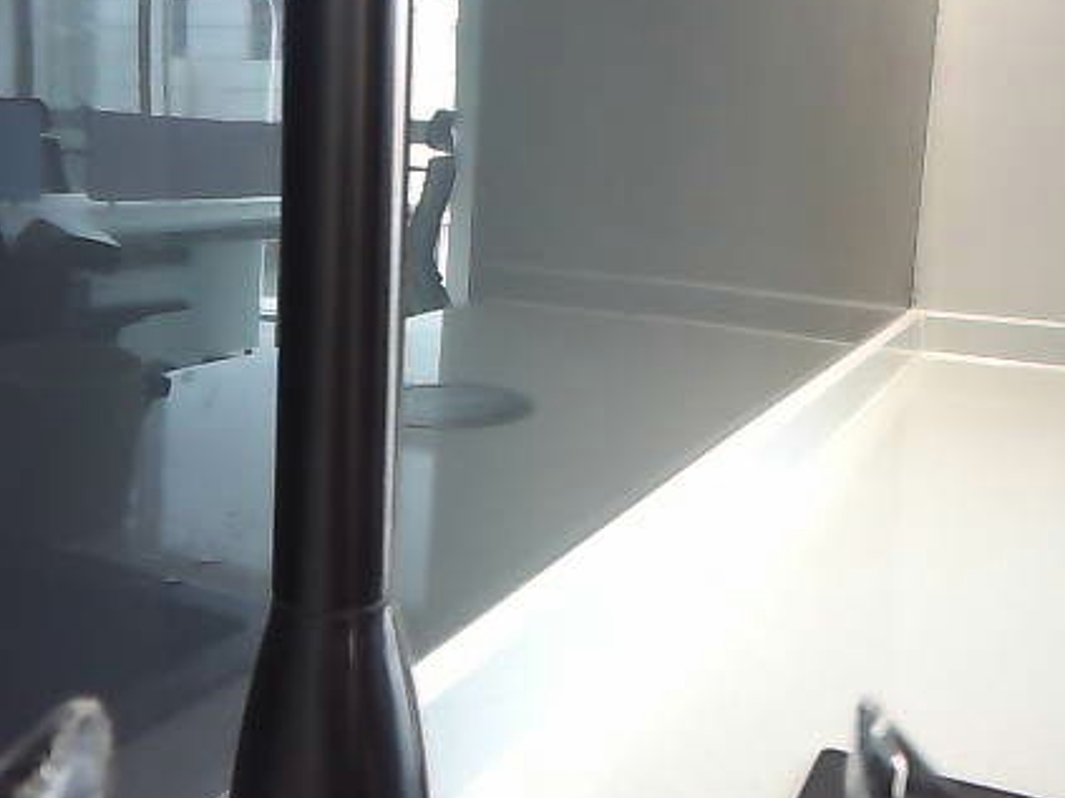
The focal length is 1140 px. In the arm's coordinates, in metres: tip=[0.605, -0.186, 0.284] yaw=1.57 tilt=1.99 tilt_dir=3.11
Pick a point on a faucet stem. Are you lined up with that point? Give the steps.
Faucet stem: pixel (346, 315)
Spot straight below the gripper: below the image
Gap right in the image: about -0.033 m
Gap up in the image: about 0.118 m
Image right, in the arm's axes = (cos(yaw), sin(yaw)) = (cos(1.57), sin(1.57)) = (0.001, 1.000)
Image up, in the arm's axes = (-sin(yaw), cos(yaw)) = (-1.000, 0.001)
Move = gap right * image right + gap up * image up = -0.033 * (0.001, 1.000) + 0.118 * (-1.000, 0.001) = (-0.118, -0.033) m
Goal = tip + move = (0.605, -0.186) + (-0.118, -0.033) = (0.487, -0.219) m
Length of the move = sqrt((-0.118)^2 + (-0.033)^2) = 0.123 m
Lined up (within 0.02 m)? 0.123 >= 0.02, so no
